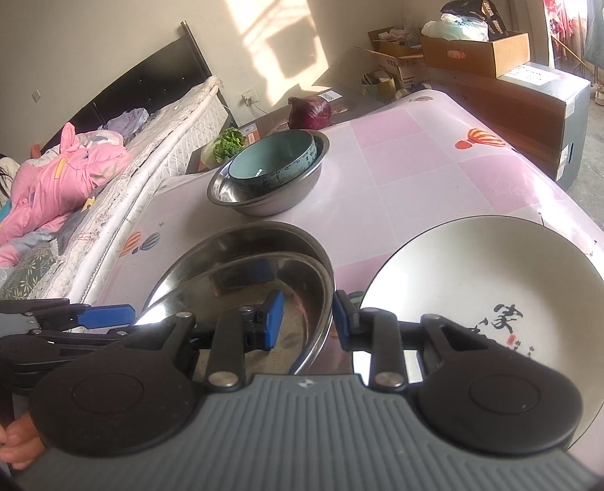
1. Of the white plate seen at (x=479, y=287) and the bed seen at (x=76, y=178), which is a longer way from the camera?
Checking the white plate seen at (x=479, y=287) against the bed seen at (x=76, y=178), the farther from the camera turns out to be the bed.
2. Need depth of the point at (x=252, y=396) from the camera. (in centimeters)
In camera coordinates, the point at (x=252, y=396) has a depth of 5.1 cm.
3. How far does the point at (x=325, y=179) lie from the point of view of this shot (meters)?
The point at (x=325, y=179) has a depth from the camera of 0.365 m.
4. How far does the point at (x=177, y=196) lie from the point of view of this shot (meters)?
The point at (x=177, y=196) lies at roughly 0.508 m from the camera.
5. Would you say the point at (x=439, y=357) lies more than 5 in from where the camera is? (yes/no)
No
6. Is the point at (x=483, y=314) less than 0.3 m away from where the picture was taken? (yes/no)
Yes
